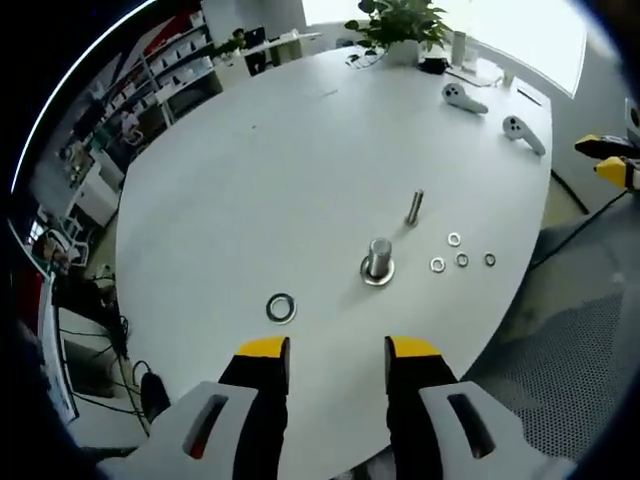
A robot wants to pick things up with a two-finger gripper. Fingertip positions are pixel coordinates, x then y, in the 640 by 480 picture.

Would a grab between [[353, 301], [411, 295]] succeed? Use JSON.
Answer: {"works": false, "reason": "misses"}

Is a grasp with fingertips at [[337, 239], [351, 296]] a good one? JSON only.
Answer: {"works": false, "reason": "misses"}

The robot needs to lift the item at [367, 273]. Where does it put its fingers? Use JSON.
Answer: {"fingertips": [[352, 251], [403, 274]]}

